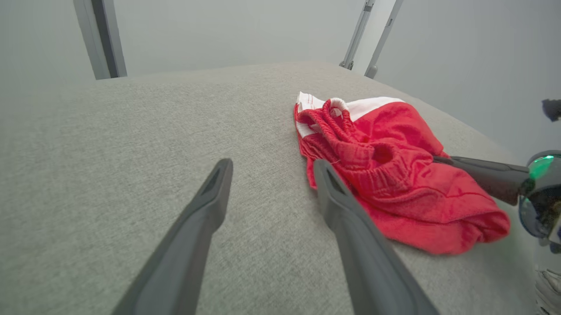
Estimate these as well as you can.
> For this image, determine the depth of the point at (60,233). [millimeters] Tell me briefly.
108 millimeters or so.
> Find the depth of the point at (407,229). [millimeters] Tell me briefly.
Approximately 153 millimeters.
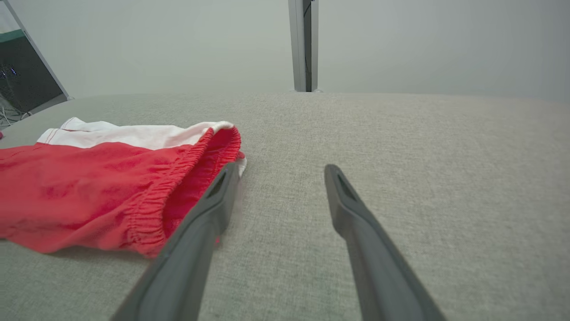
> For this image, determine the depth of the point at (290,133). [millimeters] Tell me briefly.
253 millimeters or so.
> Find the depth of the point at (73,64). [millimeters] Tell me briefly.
Approximately 779 millimeters.
